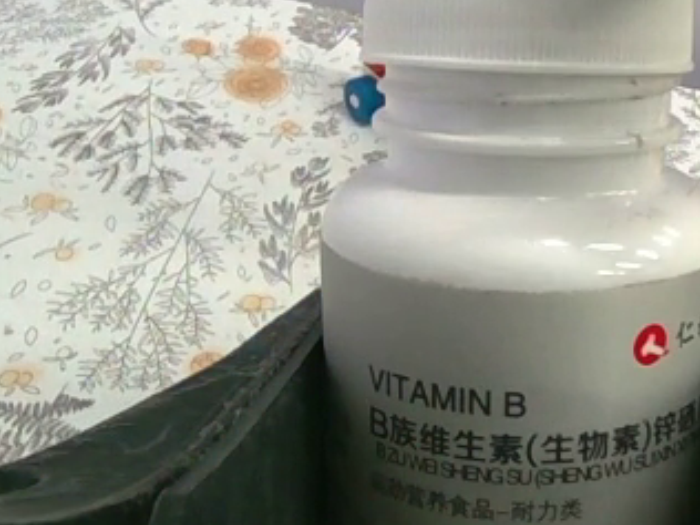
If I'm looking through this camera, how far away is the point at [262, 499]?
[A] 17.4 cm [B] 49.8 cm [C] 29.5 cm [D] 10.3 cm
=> [D] 10.3 cm
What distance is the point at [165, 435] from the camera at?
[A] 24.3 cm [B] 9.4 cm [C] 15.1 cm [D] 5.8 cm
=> [B] 9.4 cm
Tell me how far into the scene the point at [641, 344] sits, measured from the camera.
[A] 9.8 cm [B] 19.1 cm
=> [A] 9.8 cm
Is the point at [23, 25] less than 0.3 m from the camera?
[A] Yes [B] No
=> [B] No
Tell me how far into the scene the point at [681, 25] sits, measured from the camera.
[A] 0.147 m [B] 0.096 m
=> [B] 0.096 m
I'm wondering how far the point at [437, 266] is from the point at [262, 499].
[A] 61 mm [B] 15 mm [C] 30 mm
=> [C] 30 mm
